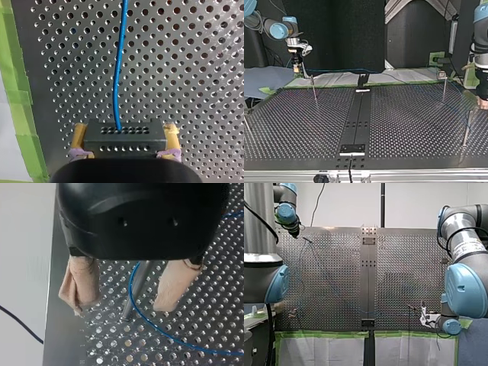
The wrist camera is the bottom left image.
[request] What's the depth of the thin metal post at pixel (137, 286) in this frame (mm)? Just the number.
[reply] 240
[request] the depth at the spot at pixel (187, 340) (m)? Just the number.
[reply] 0.330
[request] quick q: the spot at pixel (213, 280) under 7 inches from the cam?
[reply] No
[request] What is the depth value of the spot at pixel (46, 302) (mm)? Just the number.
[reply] 334
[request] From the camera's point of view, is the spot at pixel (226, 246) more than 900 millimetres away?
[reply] No
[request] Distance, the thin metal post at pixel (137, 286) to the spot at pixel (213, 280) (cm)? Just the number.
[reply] 19.6
